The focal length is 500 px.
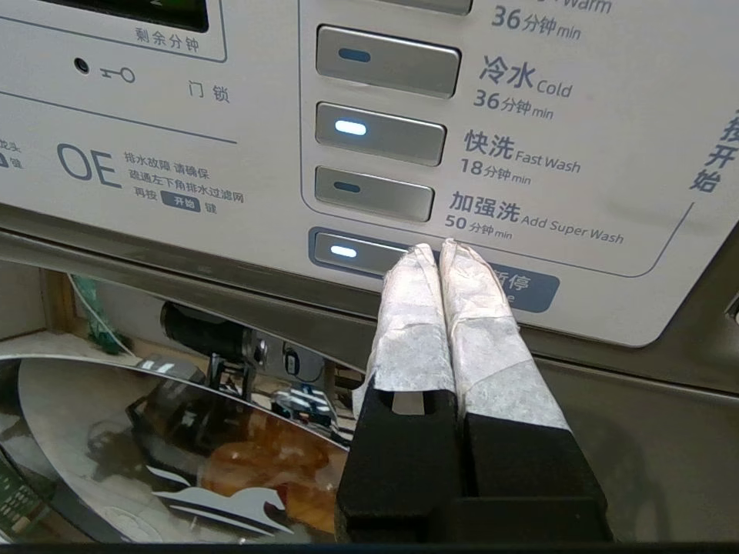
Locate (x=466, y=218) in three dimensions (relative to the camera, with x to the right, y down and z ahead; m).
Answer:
(0.023, -0.014, 0.120)

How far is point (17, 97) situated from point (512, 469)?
138mm

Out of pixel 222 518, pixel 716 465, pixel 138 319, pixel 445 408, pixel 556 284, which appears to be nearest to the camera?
pixel 445 408

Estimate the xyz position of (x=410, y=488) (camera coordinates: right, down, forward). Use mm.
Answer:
(5, 28, 68)

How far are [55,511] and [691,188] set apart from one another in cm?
47.3

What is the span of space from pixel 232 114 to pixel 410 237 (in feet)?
0.16

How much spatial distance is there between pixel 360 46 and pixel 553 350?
0.317 feet

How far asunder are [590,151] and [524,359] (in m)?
0.05

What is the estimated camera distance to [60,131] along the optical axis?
132mm

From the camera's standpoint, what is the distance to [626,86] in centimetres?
9.2

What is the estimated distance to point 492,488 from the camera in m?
0.07

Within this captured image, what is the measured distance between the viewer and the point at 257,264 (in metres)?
0.15

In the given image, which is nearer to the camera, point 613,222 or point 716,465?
point 613,222

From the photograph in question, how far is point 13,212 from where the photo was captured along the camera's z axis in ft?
0.53

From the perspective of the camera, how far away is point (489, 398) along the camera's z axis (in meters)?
0.08

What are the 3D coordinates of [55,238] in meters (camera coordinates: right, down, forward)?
(-0.098, -0.012, 0.165)

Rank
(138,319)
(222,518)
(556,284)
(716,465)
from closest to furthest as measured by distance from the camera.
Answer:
1. (556,284)
2. (716,465)
3. (138,319)
4. (222,518)

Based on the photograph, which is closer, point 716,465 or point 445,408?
point 445,408

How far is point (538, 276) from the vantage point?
127 millimetres

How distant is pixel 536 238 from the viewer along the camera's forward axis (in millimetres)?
119

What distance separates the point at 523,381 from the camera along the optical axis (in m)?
0.08

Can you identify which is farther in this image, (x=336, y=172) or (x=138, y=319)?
(x=138, y=319)

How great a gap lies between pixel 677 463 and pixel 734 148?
0.376 feet
